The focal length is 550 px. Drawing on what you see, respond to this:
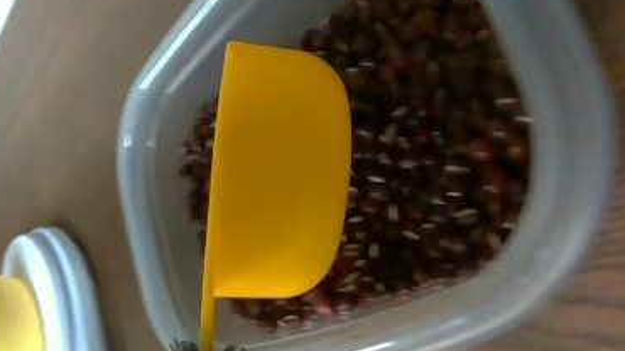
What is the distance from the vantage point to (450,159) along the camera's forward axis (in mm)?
157

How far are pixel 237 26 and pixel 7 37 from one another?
48.4 centimetres

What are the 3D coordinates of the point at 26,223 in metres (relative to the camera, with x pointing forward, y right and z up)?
(0.516, -0.290, -0.049)

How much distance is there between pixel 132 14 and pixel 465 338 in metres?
0.311

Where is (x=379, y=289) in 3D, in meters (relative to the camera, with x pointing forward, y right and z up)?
(0.175, 0.020, -0.035)

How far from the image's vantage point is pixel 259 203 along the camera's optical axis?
113mm

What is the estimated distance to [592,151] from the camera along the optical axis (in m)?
0.103

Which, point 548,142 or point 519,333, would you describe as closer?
point 548,142

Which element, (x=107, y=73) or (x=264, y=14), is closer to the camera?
(x=264, y=14)

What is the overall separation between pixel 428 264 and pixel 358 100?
0.053 m

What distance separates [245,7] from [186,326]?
0.113 m

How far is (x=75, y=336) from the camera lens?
371 mm

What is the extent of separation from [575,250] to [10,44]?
582mm

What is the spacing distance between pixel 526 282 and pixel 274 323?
105mm

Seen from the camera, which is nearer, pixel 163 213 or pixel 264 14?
pixel 264 14

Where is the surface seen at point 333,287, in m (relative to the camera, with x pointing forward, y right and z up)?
(0.185, 0.006, -0.037)

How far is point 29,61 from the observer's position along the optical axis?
0.498 m

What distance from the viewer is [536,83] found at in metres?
0.105

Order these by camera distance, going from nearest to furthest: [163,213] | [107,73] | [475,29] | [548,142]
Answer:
[548,142], [475,29], [163,213], [107,73]

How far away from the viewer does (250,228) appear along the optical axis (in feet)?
0.371

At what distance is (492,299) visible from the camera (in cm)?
11.6

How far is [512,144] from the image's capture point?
0.469 feet

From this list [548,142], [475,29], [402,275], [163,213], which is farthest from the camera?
[163,213]
